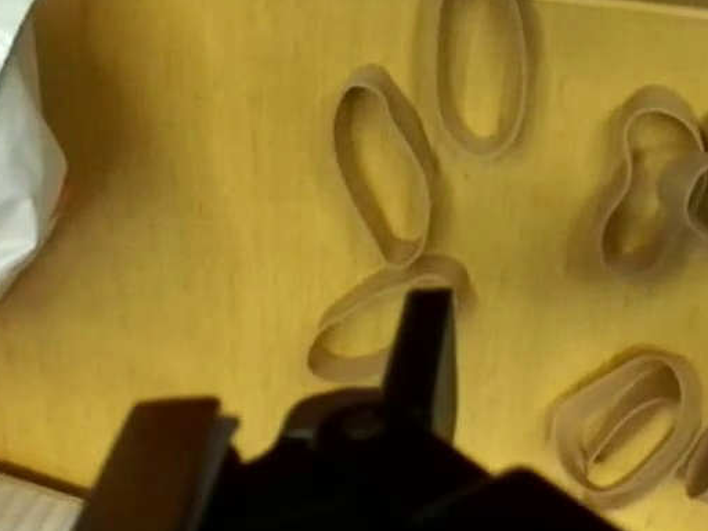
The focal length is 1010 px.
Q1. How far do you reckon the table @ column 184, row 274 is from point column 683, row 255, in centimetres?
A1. ~14.6 centimetres.

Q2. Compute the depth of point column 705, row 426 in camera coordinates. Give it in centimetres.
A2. ~30.3 centimetres.

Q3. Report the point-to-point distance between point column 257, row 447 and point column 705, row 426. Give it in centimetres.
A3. ~14.4 centimetres.

